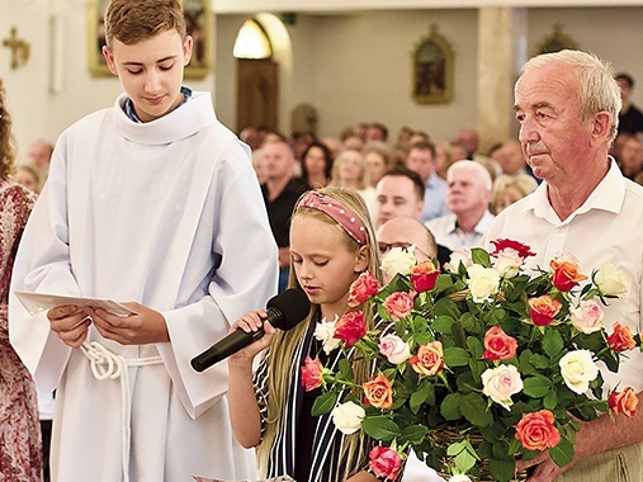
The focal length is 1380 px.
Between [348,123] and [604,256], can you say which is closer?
[604,256]

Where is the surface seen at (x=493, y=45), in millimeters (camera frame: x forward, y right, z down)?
(18507, 2312, -2626)

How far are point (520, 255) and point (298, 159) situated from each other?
14782 mm

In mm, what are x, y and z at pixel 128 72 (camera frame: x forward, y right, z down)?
(3472, -485, -423)

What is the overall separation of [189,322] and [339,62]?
20.5 meters

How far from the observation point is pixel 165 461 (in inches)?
139

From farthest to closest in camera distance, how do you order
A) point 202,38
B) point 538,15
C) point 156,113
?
point 538,15 > point 202,38 > point 156,113

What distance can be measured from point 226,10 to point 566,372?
58.3ft

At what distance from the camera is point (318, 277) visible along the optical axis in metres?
3.27

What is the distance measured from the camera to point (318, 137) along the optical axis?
2391 cm

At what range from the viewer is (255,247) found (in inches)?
139

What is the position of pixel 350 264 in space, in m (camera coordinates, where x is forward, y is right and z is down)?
(3.31, 0.07, 0.06)

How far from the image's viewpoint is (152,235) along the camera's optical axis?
11.5ft

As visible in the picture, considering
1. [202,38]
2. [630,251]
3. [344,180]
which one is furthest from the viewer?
[202,38]

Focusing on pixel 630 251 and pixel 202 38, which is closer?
pixel 630 251

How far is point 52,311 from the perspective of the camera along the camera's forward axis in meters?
3.41

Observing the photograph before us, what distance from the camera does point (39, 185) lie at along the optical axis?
35.6 ft

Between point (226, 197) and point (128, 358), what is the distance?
483 mm

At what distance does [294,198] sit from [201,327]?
256 inches

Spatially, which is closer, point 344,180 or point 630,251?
point 630,251

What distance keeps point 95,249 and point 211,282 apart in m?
0.31

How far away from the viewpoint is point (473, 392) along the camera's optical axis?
2.62 meters

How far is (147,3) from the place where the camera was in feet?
11.3
